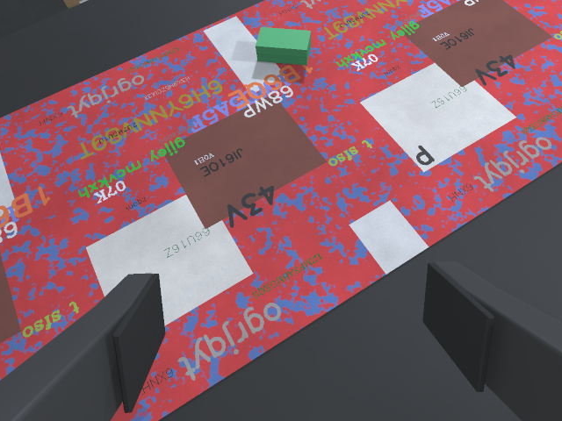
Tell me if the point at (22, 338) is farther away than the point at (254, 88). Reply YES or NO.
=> NO
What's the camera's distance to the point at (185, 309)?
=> Approximately 228mm
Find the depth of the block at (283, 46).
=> Approximately 297mm
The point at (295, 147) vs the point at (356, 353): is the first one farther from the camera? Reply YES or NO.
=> YES
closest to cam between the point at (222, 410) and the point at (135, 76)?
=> The point at (222, 410)
